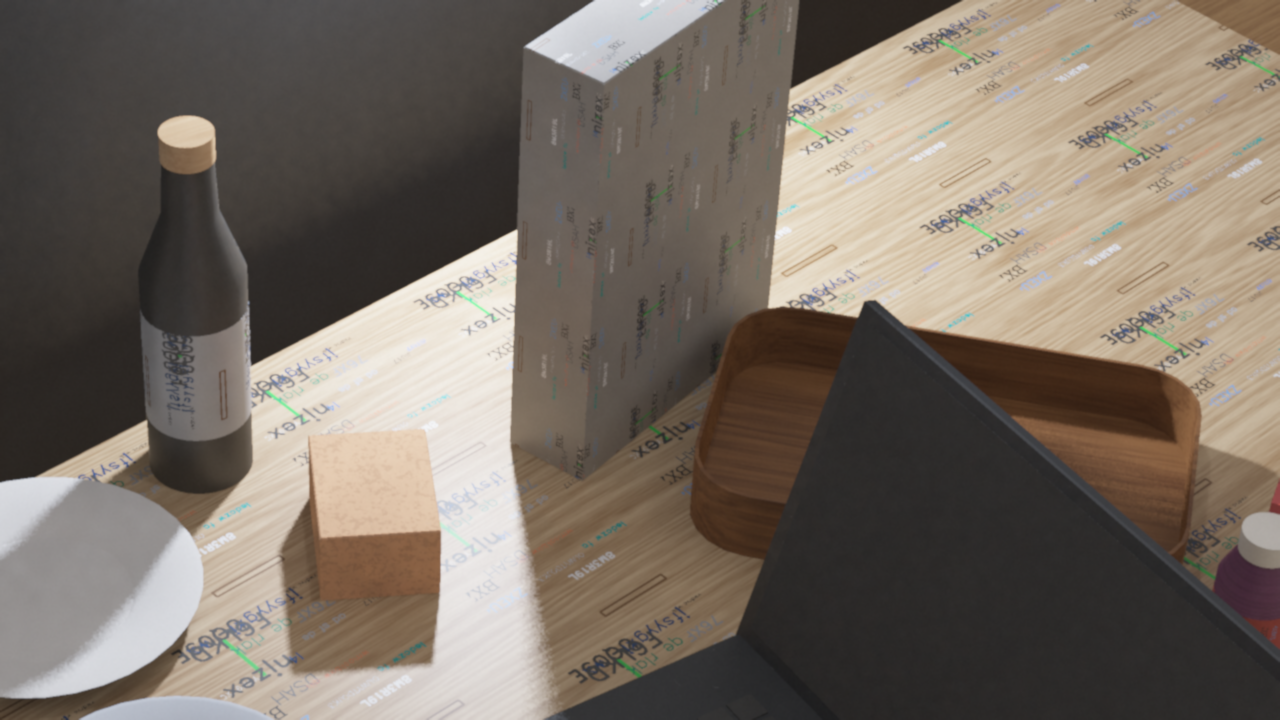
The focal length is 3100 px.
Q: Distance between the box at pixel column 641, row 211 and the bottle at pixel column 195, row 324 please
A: 0.8ft.
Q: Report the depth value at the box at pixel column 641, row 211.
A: 5.7ft.
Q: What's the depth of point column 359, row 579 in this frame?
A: 5.6ft.
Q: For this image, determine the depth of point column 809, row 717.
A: 5.4ft.
